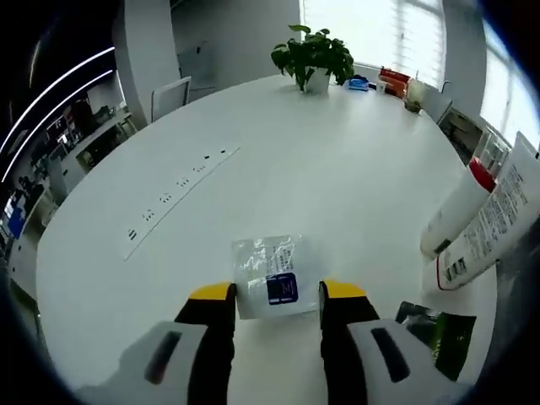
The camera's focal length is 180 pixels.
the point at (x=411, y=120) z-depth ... 49.2 cm.
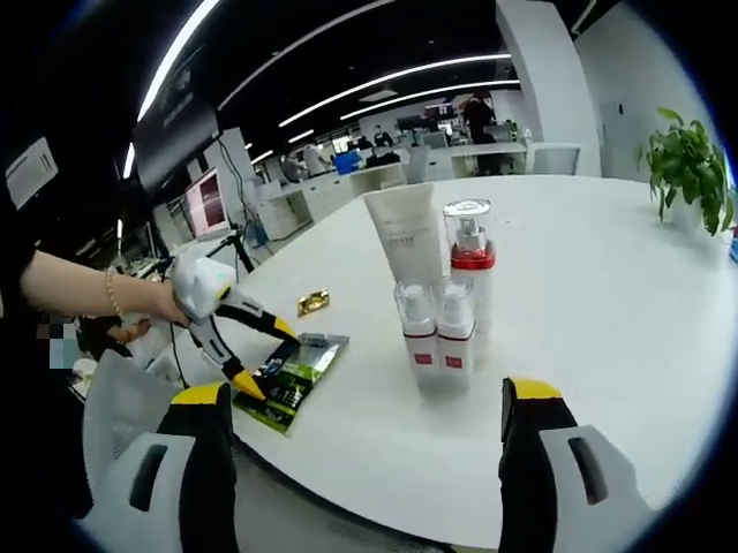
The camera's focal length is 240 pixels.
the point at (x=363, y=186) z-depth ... 280.2 cm.
